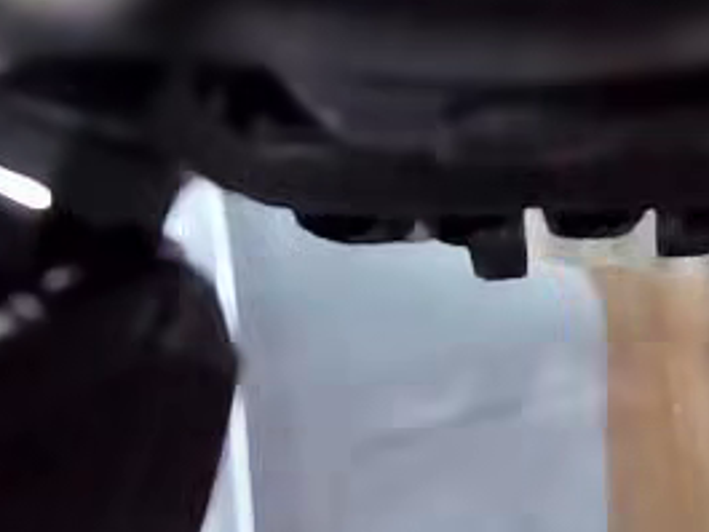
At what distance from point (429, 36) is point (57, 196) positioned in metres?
0.03

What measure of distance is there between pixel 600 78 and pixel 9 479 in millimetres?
48

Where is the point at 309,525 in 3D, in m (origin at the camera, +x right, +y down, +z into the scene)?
(-0.025, 0.142, 0.433)

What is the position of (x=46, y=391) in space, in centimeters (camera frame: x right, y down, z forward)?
(-2.1, 0.9, 5.7)

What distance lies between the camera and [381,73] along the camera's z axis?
57 millimetres

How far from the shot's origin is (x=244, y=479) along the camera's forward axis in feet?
1.30

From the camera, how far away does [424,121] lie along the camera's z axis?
2.38 inches

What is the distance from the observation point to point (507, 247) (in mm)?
121

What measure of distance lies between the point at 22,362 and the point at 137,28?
2.3cm

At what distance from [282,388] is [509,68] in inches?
15.12

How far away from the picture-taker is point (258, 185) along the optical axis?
7.0cm

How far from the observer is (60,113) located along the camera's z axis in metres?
0.06

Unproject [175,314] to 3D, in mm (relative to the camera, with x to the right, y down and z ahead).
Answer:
(-13, 4, 64)

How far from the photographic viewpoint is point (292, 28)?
56 millimetres

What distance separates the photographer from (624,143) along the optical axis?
0.06m

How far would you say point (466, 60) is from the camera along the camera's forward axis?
5.6 centimetres
